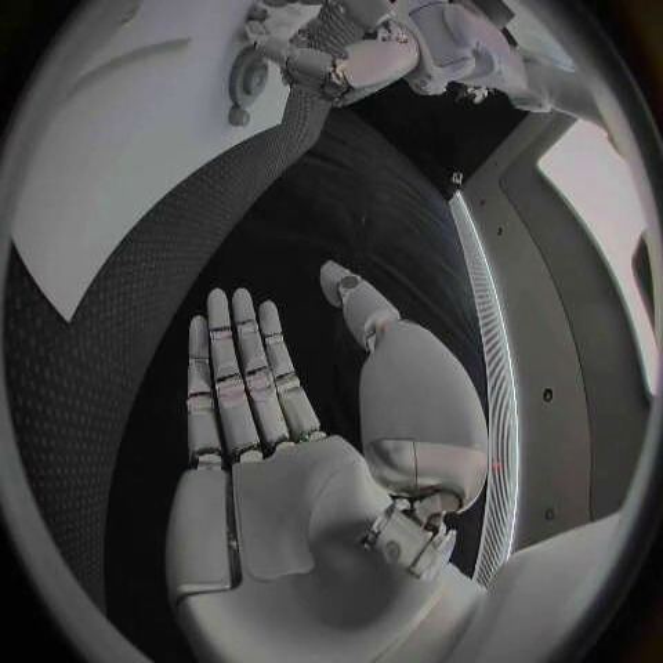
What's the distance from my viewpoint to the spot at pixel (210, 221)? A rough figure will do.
It's roughly 239 mm from the lens.
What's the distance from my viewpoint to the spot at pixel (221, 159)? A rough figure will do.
It's roughly 182 mm from the lens.
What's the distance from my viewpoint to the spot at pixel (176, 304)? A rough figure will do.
It's roughly 236 mm from the lens.
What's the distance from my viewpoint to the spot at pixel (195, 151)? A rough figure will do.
It's roughly 130 mm from the lens.
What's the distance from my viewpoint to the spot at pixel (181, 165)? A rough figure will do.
It's roughly 123 mm from the lens.
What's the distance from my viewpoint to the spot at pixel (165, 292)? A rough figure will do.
It's roughly 195 mm from the lens.
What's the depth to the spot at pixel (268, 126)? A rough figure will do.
It's roughly 240 mm from the lens.
